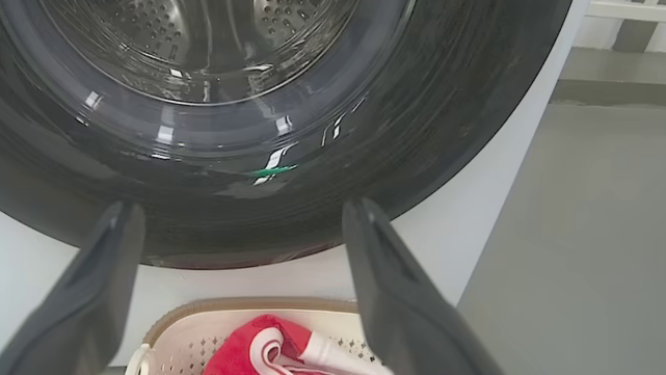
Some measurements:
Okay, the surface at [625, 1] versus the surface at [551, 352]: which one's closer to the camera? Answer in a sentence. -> That's the surface at [551, 352].
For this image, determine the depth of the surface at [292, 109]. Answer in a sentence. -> The surface at [292, 109] sits about 0.427 meters away.
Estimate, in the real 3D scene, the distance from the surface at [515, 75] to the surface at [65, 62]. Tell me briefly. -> 0.341 meters or so.
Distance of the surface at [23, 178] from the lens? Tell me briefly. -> Looks like 0.354 meters.
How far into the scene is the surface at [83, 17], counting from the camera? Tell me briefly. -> Around 0.356 meters.
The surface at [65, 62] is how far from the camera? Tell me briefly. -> About 0.363 meters.
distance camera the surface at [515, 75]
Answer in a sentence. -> I'd estimate 0.381 meters.
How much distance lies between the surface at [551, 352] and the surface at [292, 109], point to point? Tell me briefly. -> Somewhere around 0.516 meters.
